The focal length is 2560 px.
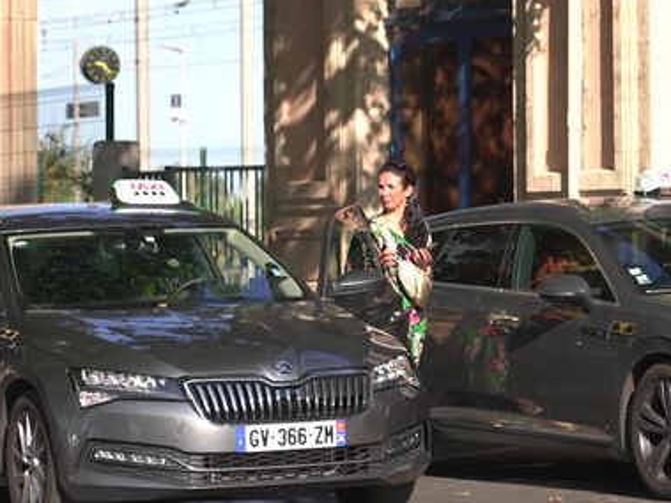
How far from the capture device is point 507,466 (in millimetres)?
14501

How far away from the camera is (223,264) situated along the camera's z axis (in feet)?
41.1

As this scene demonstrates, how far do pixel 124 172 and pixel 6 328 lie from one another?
15.2 m

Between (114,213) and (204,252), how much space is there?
536 millimetres

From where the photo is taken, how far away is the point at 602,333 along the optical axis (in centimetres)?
1260

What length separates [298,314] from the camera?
1188 centimetres

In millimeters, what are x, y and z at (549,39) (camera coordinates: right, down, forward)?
(1879, -1857, 22427)

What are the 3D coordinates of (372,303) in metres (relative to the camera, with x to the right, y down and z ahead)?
(0.20, 0.27, 13.47)

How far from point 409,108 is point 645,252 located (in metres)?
12.0

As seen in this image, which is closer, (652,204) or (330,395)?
(330,395)

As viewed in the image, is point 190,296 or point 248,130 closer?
point 190,296

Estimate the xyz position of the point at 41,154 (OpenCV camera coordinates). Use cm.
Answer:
(-338, -111, 2961)

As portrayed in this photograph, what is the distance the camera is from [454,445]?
607 inches

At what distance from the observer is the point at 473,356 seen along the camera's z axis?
13.6 m

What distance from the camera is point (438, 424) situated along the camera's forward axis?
13.8 meters

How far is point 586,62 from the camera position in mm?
21920

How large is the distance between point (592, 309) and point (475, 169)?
11609mm

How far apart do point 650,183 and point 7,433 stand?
4852mm

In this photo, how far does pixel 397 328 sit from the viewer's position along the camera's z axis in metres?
13.8

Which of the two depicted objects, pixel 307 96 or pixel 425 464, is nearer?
pixel 425 464

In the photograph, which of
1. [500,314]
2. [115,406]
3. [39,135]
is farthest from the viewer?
[39,135]

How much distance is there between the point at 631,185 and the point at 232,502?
9.42m

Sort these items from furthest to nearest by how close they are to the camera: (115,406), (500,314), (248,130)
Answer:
1. (248,130)
2. (500,314)
3. (115,406)
